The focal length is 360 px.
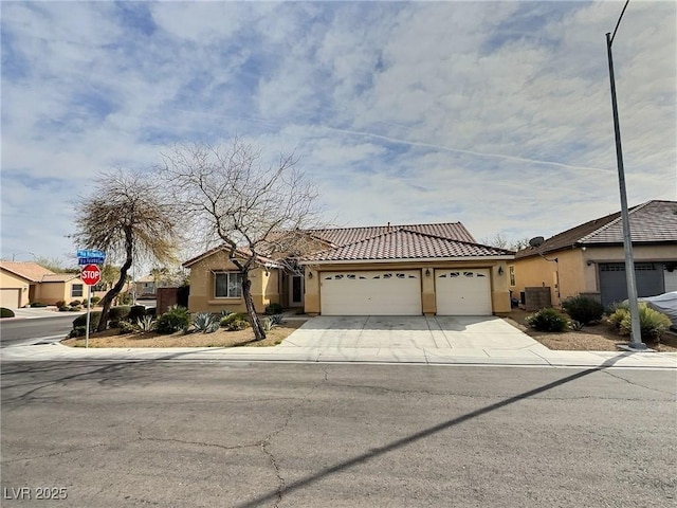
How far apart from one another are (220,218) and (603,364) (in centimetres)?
1285

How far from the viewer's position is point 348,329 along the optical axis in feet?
50.1

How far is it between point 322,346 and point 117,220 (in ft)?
36.6

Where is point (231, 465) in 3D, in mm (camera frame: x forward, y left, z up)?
(4453, 1323, -2600)

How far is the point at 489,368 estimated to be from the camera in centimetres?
930

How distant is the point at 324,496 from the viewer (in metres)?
3.78

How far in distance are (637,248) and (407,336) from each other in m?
12.4

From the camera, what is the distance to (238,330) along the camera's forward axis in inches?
611

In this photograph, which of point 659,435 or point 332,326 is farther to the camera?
point 332,326

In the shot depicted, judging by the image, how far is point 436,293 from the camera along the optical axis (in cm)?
1853

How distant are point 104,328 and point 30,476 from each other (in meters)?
14.7

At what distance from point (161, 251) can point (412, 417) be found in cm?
1579

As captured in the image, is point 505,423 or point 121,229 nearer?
point 505,423

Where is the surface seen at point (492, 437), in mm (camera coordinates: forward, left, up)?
(5105, -2174, -2593)

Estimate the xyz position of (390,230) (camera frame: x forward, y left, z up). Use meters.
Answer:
(26.59, -3.85, 1.75)

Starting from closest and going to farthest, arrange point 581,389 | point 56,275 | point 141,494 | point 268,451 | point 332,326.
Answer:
1. point 141,494
2. point 268,451
3. point 581,389
4. point 332,326
5. point 56,275

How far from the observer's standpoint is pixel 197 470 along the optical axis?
4.35 meters

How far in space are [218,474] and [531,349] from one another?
10.3 meters

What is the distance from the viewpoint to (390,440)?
507cm

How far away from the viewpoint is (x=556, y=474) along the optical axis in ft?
13.5

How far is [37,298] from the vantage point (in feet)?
132

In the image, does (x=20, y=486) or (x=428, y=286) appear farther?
(x=428, y=286)

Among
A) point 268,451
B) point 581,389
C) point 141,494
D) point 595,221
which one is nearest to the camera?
point 141,494
